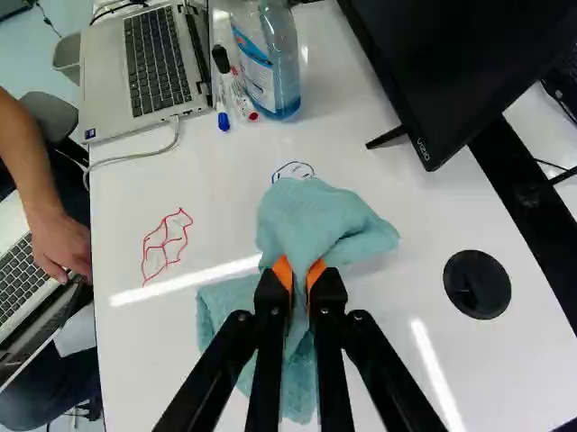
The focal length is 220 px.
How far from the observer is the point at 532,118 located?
35.2 cm

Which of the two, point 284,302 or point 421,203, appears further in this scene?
point 421,203

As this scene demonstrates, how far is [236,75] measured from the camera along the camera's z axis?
381mm

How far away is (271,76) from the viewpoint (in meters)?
0.285

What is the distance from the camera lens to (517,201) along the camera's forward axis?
0.330 meters

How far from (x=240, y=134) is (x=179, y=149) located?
102mm

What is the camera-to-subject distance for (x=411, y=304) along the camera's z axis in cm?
27.9

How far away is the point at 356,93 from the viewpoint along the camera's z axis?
1.248 ft

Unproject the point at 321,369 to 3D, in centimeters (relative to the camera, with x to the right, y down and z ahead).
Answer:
(1.1, 6.5, 9.6)

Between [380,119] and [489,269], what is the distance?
0.279 m

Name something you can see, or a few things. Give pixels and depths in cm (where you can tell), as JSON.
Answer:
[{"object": "red drawing", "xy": [167, 245], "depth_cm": 31.1}, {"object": "white counter", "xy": [379, 184], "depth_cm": 32.9}, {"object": "table", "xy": [406, 280], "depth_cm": 28.8}, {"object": "green towel", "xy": [310, 217]}, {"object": "blue scribble", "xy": [294, 170], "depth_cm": 33.9}]

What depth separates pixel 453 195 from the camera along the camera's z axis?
12.63 inches

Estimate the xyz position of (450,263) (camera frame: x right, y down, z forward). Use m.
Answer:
(0.210, 0.053, 0.293)

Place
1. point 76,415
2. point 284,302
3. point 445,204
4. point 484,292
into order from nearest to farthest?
point 284,302
point 484,292
point 445,204
point 76,415

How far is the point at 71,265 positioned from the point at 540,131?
86.5cm

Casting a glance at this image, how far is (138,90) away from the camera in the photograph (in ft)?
1.225

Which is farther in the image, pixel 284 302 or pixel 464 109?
pixel 464 109

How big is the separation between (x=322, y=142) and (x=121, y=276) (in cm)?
36.0
